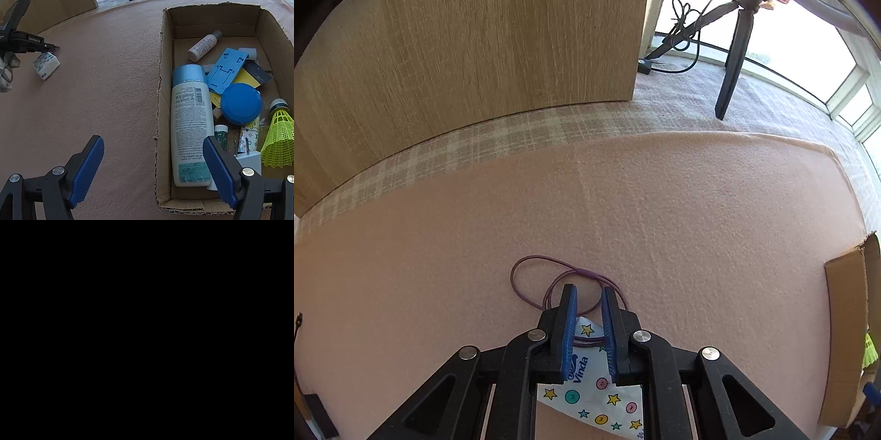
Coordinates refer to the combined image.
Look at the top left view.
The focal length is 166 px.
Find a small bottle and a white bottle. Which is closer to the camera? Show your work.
Small bottle: pixel (203, 45), depth ≈ 22.2 cm
White bottle: pixel (191, 122), depth ≈ 16.4 cm
Comparison: 16.4 < 22.2
Closer: white bottle
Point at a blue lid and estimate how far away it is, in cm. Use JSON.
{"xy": [241, 104], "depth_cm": 16.3}
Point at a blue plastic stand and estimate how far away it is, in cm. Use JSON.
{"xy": [227, 69], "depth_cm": 20.3}
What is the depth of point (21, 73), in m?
0.367
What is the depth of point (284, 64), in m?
0.169
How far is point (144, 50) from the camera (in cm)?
28.1
